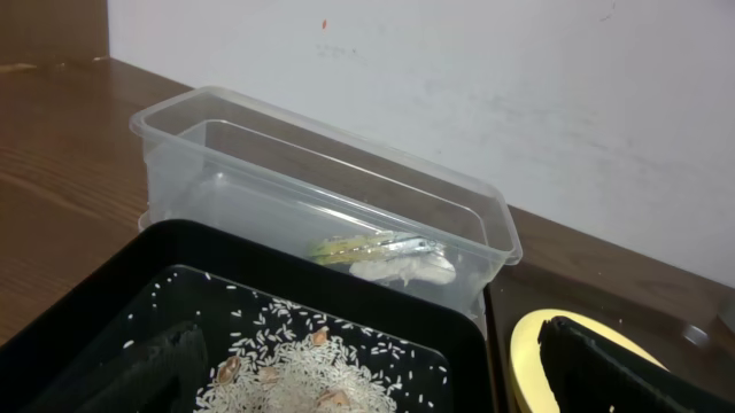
how far is the hand from the black tray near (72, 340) at the finger tips
Use inches. A rough figure will do. 8 inches from the fingertips.
how far is the hand from the yellow plate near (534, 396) at the finger tips
Use inches. A rough figure will do. 11 inches from the fingertips.
